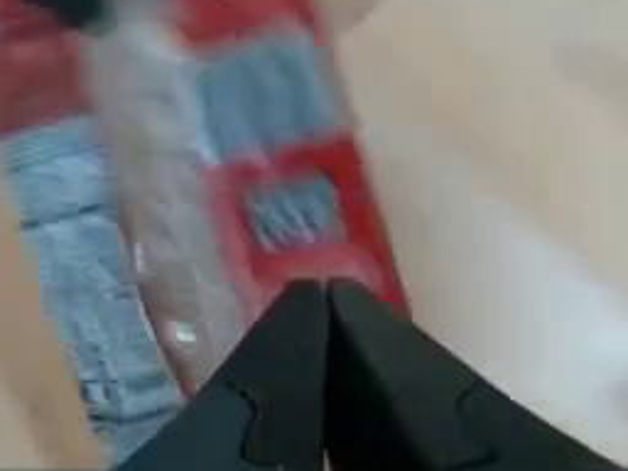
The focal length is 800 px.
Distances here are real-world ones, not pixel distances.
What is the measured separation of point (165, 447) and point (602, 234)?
0.218 m

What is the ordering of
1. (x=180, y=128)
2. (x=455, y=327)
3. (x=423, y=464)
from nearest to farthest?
(x=423, y=464) → (x=180, y=128) → (x=455, y=327)

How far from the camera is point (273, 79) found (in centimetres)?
18.8

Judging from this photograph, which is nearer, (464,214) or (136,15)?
(136,15)

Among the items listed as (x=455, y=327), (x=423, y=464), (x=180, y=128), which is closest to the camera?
(x=423, y=464)

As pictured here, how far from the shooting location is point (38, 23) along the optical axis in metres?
0.192

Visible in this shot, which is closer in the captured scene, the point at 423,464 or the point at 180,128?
the point at 423,464

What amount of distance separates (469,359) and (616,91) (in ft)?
0.341

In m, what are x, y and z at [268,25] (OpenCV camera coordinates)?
(-0.011, -0.051, 0.188)

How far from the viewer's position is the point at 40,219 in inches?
7.57

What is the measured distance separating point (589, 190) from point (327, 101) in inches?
4.53

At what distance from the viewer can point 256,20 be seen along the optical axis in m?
0.188

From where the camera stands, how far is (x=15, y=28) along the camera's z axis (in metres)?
0.193

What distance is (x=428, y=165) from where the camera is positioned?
28.5cm

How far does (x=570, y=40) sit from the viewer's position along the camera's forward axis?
0.936 feet

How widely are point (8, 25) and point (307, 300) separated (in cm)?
13.8

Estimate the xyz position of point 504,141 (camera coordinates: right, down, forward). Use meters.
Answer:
(0.065, -0.033, 0.279)

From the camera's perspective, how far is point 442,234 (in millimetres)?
274

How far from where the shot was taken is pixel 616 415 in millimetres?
235

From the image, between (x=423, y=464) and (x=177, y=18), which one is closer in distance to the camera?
(x=423, y=464)

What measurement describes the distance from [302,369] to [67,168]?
5.24 inches

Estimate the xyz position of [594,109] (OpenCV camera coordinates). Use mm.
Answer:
(94, -43, 273)
